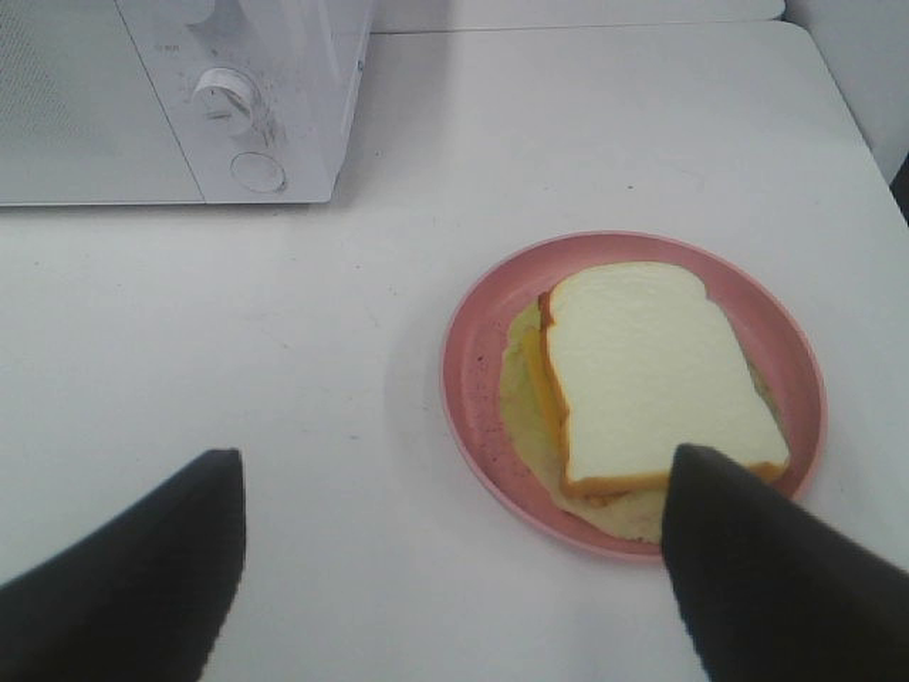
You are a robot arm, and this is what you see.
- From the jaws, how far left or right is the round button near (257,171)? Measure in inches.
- left by 5.0 inches
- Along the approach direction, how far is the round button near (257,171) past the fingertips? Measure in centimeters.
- 39.3 centimeters
